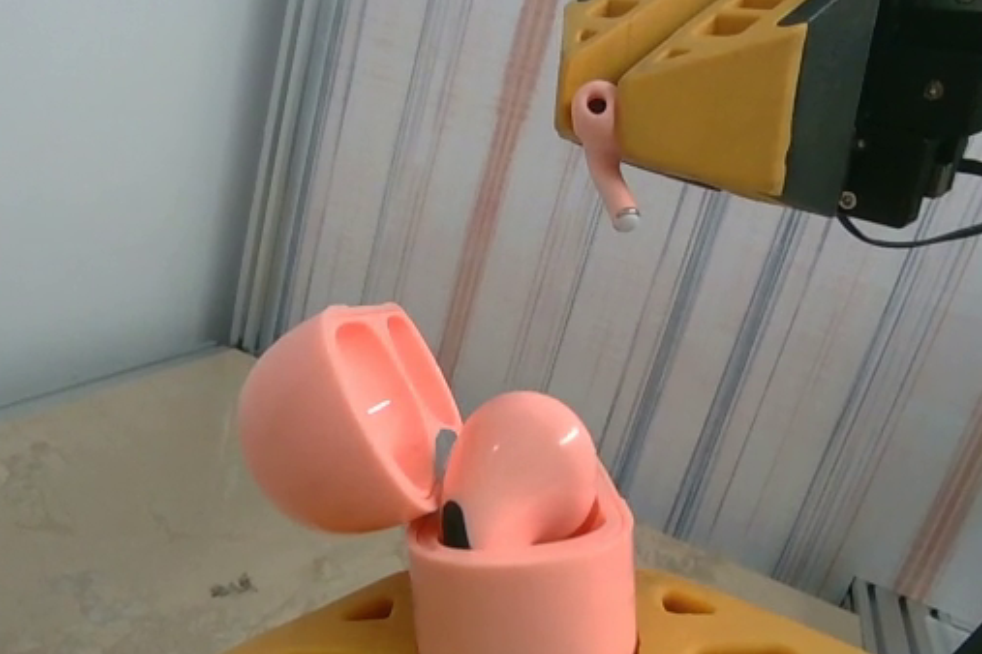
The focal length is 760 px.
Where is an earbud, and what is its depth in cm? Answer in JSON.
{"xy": [521, 467], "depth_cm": 6.8}
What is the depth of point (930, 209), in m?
0.65
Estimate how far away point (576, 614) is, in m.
0.06
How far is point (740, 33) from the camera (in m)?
0.15
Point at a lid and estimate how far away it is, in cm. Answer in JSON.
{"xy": [345, 409], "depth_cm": 6.4}
